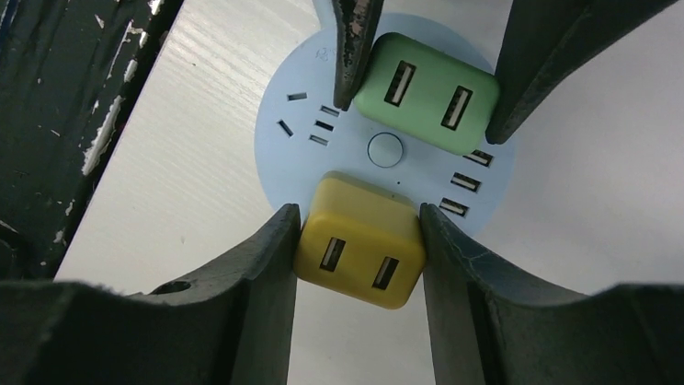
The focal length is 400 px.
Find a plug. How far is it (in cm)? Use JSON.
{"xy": [430, 95], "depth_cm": 11.4}
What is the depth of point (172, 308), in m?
0.05
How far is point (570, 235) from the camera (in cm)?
19.9
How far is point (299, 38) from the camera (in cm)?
18.3
